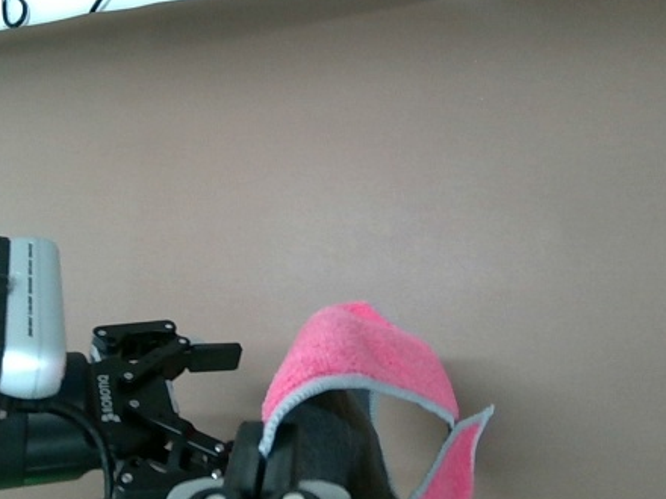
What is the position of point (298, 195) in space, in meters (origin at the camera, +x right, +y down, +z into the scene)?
(-0.036, -0.057, 0.616)

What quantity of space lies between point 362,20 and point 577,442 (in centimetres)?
46.7

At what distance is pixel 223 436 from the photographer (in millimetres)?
592

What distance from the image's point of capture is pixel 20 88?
751 millimetres

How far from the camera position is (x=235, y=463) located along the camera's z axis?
0.444 feet

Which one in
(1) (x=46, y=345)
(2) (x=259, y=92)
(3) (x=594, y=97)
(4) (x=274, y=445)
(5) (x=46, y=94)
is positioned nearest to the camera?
(4) (x=274, y=445)

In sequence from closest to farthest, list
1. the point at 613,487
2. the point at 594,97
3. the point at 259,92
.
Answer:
the point at 613,487 → the point at 594,97 → the point at 259,92

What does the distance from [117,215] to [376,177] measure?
0.307m

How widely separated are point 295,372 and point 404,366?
0.037m

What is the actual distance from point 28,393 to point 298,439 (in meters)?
0.218

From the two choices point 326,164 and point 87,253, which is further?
point 87,253

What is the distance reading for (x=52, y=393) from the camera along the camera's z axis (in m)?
0.310

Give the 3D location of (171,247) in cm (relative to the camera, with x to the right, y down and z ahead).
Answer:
(-18.0, -0.3, 64.7)

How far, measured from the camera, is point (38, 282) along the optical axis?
1.080 feet

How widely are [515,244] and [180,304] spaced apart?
0.350 m

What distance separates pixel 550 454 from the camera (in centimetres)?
51.0

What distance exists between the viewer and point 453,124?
586 millimetres

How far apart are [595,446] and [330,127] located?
390 mm

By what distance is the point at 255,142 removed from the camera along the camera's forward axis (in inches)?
25.26

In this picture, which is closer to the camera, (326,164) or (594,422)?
(594,422)

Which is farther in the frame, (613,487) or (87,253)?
(87,253)

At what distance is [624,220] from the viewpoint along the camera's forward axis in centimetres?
52.9

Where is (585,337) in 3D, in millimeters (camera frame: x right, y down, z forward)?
(220, 77, 520)
